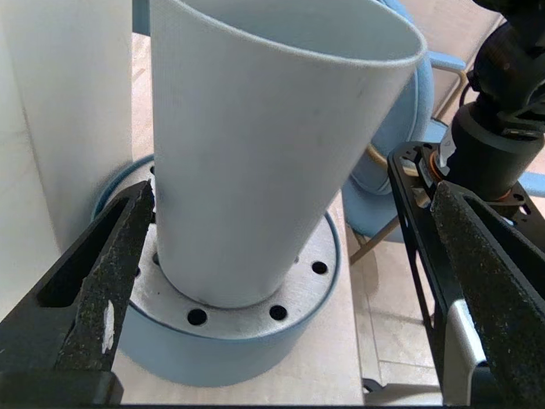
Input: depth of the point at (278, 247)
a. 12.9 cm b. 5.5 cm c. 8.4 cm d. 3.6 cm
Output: a
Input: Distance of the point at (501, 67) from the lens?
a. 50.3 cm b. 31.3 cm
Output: b
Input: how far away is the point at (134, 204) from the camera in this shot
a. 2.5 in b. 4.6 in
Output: b
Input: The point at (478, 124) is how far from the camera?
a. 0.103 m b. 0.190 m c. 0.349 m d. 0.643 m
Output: c
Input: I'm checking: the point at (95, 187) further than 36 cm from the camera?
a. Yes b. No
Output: b
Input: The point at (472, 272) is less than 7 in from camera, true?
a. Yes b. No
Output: a
